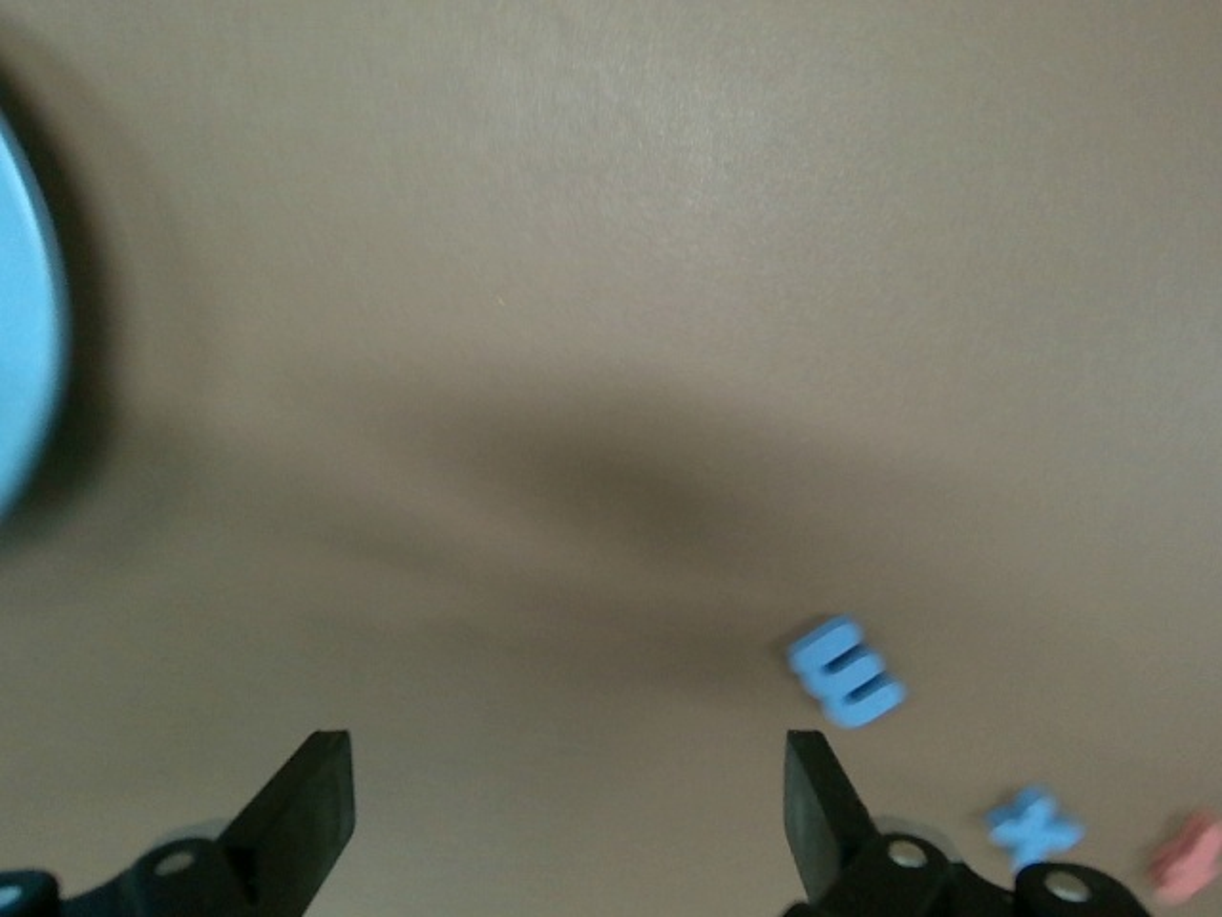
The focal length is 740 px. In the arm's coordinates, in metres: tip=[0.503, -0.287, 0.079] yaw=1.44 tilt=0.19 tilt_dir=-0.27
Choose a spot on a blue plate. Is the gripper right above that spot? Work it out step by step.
Blue plate: at (31, 268)
Spot straight below the gripper: (592, 581)
Gap right in the picture ≈ -0.159 m
Gap up in the picture ≈ 0.106 m
Picture right, in the arm's axes = (cos(yaw), sin(yaw)) = (cos(1.44), sin(1.44)) = (0.130, 0.991)
Picture up, in the arm's axes = (-sin(yaw), cos(yaw)) = (-0.991, 0.130)
Move = gap right * picture right + gap up * picture up = -0.159 * (0.130, 0.991) + 0.106 * (-0.991, 0.130) = (-0.126, -0.144) m
New position = tip + move = (0.503, -0.287) + (-0.126, -0.144) = (0.377, -0.431) m
Length of the move = sqrt((-0.126)^2 + (-0.144)^2) = 0.191 m
Lined up (within 0.02 m)? 0.191 >= 0.02, so no
